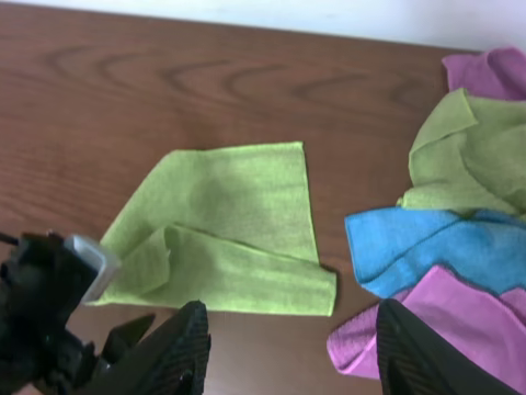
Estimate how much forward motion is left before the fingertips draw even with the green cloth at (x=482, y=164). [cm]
31.8 cm
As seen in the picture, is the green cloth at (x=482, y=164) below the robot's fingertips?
no
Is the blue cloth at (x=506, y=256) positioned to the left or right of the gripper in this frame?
right
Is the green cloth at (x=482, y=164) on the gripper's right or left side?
right
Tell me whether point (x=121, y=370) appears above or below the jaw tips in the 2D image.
below
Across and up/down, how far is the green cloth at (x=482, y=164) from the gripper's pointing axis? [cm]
right 22.3 cm; down 6.5 cm
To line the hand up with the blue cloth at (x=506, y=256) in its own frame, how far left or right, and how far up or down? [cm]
right 23.0 cm; down 14.3 cm
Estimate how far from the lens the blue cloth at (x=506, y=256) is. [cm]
37.5 cm
